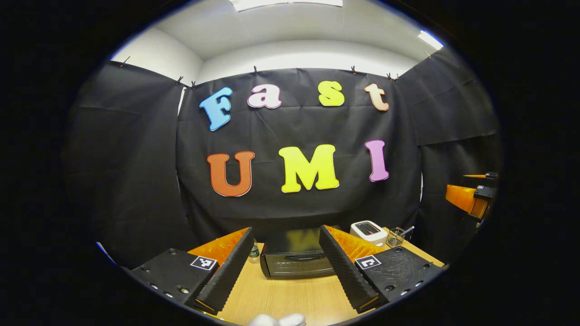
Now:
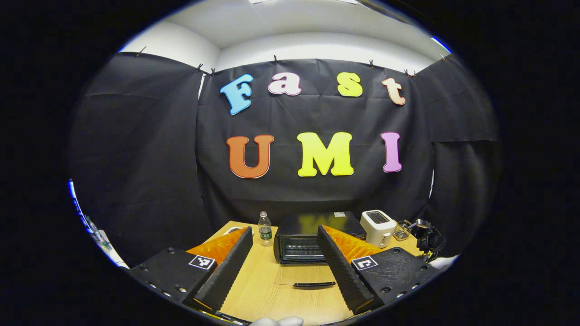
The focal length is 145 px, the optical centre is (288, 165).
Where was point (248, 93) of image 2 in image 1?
[227, 107]
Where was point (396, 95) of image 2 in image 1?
[379, 101]
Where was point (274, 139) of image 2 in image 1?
[255, 156]
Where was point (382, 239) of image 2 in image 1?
hidden
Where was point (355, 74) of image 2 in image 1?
[337, 82]
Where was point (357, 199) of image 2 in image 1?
[345, 211]
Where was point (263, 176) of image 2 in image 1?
[246, 194]
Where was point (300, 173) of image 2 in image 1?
[283, 189]
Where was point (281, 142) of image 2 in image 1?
[262, 159]
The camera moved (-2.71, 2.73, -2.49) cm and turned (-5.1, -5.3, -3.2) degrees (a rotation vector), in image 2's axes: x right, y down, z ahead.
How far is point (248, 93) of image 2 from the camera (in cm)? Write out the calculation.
Match in image 1: (227, 107)
Lens distortion: too large to triangulate
Depth ≈ 85.4 cm
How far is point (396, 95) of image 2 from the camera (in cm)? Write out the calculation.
Match in image 1: (379, 101)
Lens distortion: too large to triangulate
Depth ≈ 71.7 cm
